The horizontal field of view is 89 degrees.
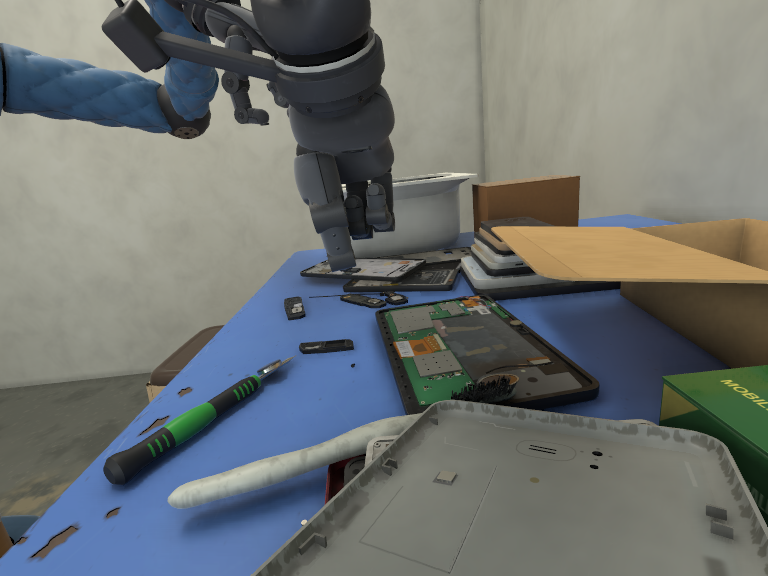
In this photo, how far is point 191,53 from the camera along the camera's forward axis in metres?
0.203

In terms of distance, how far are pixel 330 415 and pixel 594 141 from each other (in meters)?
0.943

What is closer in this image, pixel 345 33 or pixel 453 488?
pixel 453 488

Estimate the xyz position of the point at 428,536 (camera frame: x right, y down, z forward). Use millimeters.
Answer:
(13, 73, 116)

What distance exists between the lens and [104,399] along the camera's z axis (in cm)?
186.7

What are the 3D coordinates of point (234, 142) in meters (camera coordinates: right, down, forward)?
(-0.674, -0.656, 1.776)

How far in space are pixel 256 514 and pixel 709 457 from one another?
17.8 cm

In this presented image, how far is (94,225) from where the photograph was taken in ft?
6.128

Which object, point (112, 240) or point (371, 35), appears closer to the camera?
point (371, 35)

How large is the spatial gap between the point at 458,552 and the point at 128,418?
6.520 feet

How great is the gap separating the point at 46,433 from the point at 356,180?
79.95 inches

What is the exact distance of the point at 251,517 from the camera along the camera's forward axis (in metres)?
0.169

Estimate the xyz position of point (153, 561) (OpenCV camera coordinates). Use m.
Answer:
(-0.090, 0.107, 0.154)

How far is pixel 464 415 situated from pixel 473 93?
1.834m

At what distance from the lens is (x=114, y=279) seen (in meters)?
1.945

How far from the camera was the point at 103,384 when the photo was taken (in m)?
2.020

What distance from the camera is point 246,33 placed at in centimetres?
42.0

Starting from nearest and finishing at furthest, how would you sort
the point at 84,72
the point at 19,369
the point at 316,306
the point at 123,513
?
the point at 123,513
the point at 316,306
the point at 84,72
the point at 19,369

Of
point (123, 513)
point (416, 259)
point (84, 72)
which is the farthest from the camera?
point (84, 72)

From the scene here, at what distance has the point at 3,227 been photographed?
1861 millimetres

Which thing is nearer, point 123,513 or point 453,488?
point 453,488

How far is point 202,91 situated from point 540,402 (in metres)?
0.662

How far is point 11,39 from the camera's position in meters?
1.641
